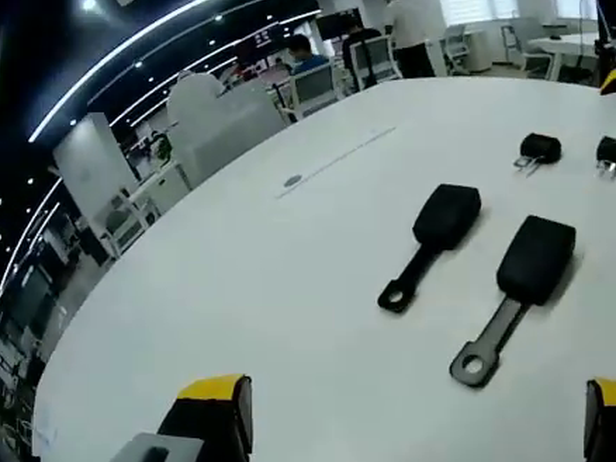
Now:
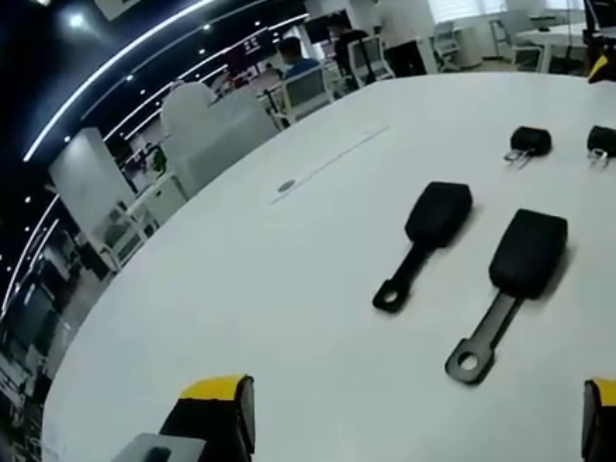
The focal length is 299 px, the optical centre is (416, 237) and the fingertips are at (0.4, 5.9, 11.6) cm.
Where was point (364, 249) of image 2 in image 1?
[370, 247]
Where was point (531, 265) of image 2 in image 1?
[539, 271]
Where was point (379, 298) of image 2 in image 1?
[384, 298]
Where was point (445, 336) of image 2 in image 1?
[449, 337]
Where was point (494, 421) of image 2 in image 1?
[498, 427]
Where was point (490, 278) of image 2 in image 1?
[497, 283]
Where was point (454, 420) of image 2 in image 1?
[456, 423]
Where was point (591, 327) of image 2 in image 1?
[596, 334]
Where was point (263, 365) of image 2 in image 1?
[263, 358]
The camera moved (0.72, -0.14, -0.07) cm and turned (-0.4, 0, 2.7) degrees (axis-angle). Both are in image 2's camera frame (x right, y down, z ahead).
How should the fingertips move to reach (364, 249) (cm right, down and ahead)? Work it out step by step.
In image 1: (370, 247)
Lens distortion: small
Without the rotation = (370, 247) rotated by (0.4, 0, -2.7) degrees = (370, 247)
Shift in x = 370 − 364 = 6 px, too small to triangulate
Depth by eye ≈ 32.4 cm
Right of the camera = (x − centre x) × depth ÷ focal length = (364 − 416) × 32.4 ÷ 299 = -5.6 cm
Down from the camera = (y − centre y) × depth ÷ focal length = (249 − 237) × 32.4 ÷ 299 = 1.3 cm
From the fingertips = (right, down, depth) − fingertips = (-5.6, 1.3, 32.4) − (0.4, 5.9, 11.6) = (-6.0, -4.6, 20.8) cm
Would the fingertips close on that exact spot? no
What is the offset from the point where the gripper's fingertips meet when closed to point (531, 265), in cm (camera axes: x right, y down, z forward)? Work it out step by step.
In image 1: (539, 271)
Lens distortion: small
Without the rotation = (539, 271) rotated by (0.4, 0, -2.7) degrees = (540, 263)
Shift in x = 540 − 531 = 9 px, too small to triangulate
Depth by eye ≈ 21.5 cm
Right of the camera ≈ 8.7 cm
Down from the camera ≈ 2.1 cm
From the fingertips = (right, down, depth) − fingertips = (8.7, 2.1, 21.5) − (0.4, 5.9, 11.6) = (8.3, -3.8, 9.9) cm
Would the fingertips close on that exact spot? no
